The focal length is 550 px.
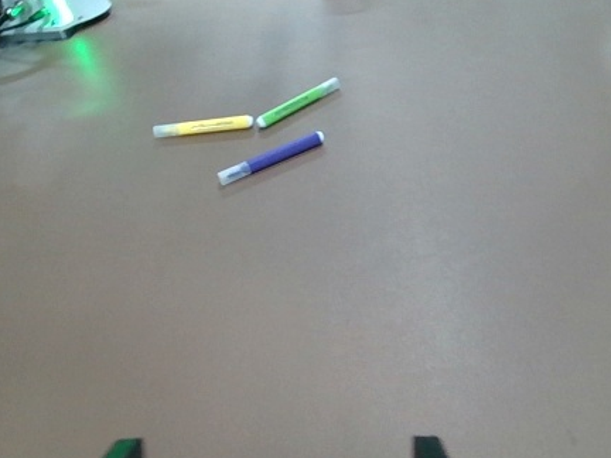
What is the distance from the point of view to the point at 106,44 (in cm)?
105.1

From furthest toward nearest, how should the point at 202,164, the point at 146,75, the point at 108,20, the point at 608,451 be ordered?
the point at 108,20
the point at 146,75
the point at 202,164
the point at 608,451

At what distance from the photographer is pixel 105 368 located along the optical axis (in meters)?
0.447

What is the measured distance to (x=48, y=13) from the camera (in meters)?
1.093

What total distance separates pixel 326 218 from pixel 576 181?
9.86 inches

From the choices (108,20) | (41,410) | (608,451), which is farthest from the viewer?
(108,20)

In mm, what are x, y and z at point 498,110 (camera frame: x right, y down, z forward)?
(232, -141, 659)

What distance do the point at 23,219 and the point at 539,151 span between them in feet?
1.910

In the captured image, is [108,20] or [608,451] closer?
[608,451]

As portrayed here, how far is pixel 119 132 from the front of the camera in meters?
0.766

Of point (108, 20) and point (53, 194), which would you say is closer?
point (53, 194)

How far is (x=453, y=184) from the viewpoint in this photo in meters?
0.564

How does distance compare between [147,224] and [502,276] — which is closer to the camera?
[502,276]

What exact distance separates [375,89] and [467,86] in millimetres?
120

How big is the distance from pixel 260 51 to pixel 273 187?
388mm

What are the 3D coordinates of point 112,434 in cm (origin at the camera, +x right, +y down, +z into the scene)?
(-14.2, 15.2, 39.7)

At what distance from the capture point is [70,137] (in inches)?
30.60

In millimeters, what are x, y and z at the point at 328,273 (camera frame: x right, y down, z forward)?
(21, 40, 492)

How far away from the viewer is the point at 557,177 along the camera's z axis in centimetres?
54.6

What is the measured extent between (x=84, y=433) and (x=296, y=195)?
1.008ft

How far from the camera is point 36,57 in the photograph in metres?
1.053

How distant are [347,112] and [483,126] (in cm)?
17.2

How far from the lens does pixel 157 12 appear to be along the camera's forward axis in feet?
3.797
